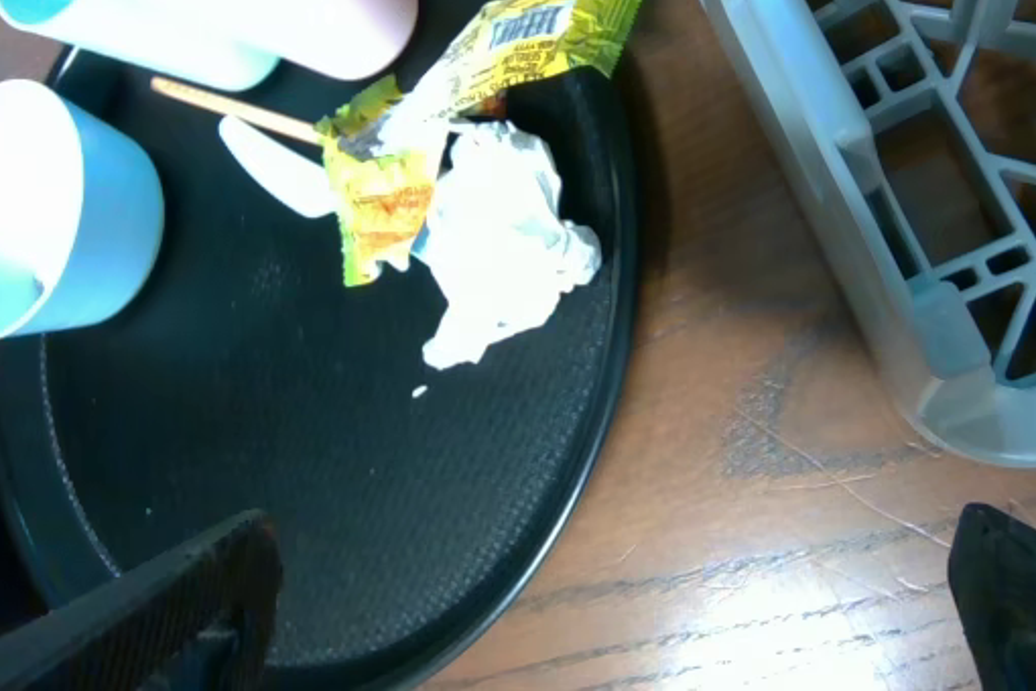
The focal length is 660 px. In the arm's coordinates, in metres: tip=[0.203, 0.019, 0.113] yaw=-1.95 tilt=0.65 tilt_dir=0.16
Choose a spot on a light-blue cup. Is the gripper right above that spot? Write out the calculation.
Light-blue cup: pixel (96, 242)
Where the gripper would land: (758, 474)
Offset right in the picture ~ -0.269 m
Offset up in the picture ~ 0.089 m
Picture right, in the arm's axes = (cos(yaw), sin(yaw)) = (cos(-1.95), sin(-1.95)) = (-0.370, -0.929)
Picture up, in the arm's axes = (-sin(yaw), cos(yaw)) = (0.929, -0.370)
Move = offset right * picture right + offset up * picture up = -0.269 * (-0.370, -0.929) + 0.089 * (0.929, -0.370) = (0.182, 0.217) m
Target = tip + move = (0.203, 0.019) + (0.182, 0.217) = (0.385, 0.236) m
Distance to move = sqrt(0.182**2 + 0.217**2) = 0.283 m
Lined up (within 0.02 m)? 0.283 >= 0.02, so no
